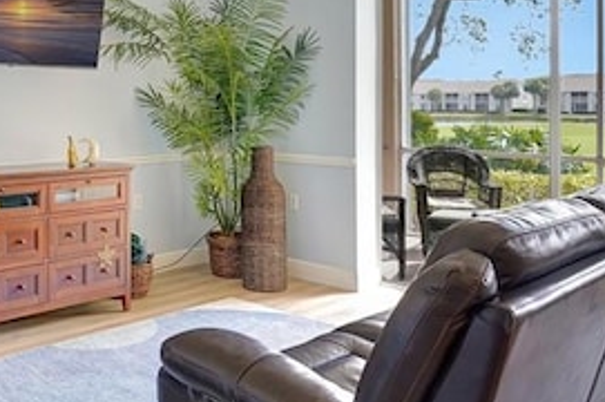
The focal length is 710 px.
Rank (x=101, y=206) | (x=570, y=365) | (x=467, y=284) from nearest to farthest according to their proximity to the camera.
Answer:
(x=467, y=284) → (x=570, y=365) → (x=101, y=206)

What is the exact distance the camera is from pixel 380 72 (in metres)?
5.11

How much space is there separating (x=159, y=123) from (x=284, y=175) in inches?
39.8

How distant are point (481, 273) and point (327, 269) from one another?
374 centimetres

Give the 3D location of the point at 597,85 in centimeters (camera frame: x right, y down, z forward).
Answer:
(184, -76, 496)

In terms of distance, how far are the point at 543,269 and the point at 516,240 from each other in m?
0.10

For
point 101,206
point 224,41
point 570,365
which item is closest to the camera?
point 570,365

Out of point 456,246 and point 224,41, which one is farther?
point 224,41

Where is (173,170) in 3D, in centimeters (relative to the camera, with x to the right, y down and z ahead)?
(-98, -23, 526)

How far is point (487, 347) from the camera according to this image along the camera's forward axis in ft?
4.72

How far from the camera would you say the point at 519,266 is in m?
1.56

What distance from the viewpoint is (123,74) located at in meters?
4.83

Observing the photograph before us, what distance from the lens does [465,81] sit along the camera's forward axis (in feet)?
16.8

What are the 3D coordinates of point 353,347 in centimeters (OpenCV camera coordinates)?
(15, 48, 252)

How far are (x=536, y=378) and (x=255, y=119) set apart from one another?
371 centimetres

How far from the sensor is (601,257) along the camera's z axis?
1857mm

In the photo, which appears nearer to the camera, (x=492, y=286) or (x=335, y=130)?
(x=492, y=286)

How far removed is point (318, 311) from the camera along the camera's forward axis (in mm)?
4537

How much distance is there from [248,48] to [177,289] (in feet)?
5.91

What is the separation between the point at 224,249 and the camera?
5.16m

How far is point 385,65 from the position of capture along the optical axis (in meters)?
5.46

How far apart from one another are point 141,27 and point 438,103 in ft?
7.17
